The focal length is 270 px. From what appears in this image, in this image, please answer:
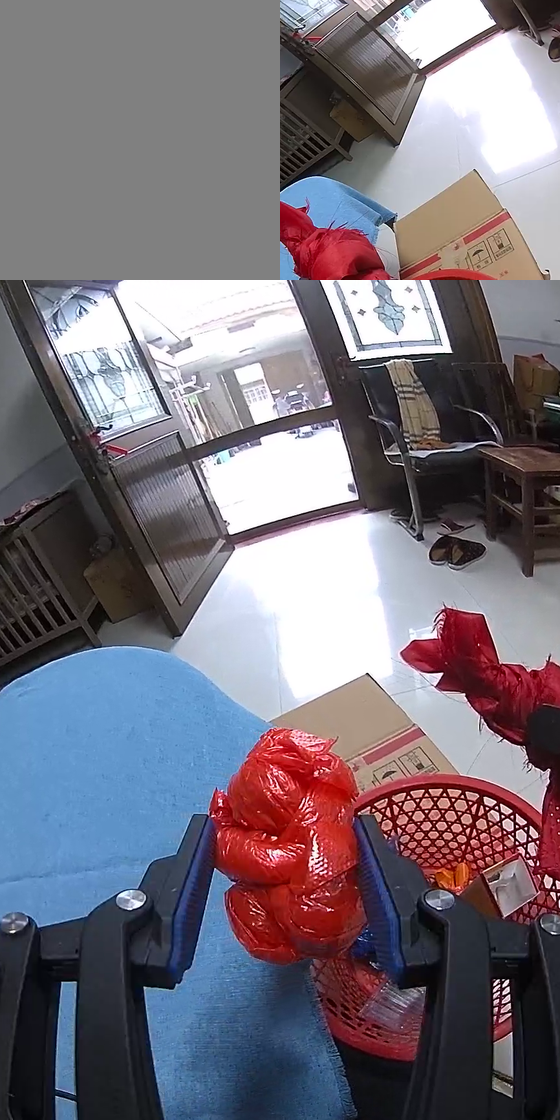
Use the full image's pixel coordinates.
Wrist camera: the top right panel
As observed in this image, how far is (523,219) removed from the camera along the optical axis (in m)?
0.892

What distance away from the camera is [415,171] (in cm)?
153.5

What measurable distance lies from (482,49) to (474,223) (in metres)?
2.033

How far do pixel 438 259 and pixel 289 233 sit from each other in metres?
0.388

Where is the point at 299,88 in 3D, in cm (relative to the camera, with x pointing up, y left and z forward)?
(49.3, 99.4, 214.1)

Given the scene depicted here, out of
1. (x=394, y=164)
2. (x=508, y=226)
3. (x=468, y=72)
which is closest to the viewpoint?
(x=508, y=226)

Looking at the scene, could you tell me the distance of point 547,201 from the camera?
884 millimetres

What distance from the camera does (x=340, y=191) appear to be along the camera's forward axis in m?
0.486

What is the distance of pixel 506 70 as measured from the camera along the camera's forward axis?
1730 millimetres

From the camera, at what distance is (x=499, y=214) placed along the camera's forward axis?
45.4 cm

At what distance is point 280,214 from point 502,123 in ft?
4.440

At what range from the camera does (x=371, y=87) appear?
6.149ft

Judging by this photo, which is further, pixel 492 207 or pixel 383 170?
pixel 383 170

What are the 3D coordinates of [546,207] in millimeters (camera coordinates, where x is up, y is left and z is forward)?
(-202, -464, 866)

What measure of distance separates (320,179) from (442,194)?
28.4cm

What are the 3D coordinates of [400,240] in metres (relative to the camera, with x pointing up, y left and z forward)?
(-0.212, 0.037, 0.539)

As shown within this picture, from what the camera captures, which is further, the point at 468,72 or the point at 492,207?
the point at 468,72

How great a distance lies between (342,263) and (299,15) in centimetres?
191.8

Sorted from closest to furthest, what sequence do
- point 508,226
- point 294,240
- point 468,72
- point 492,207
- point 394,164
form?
point 294,240 < point 508,226 < point 492,207 < point 394,164 < point 468,72

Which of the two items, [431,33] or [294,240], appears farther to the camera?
[431,33]

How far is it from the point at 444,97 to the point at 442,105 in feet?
0.371

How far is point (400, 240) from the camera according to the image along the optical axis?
1.768 ft

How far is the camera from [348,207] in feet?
1.430
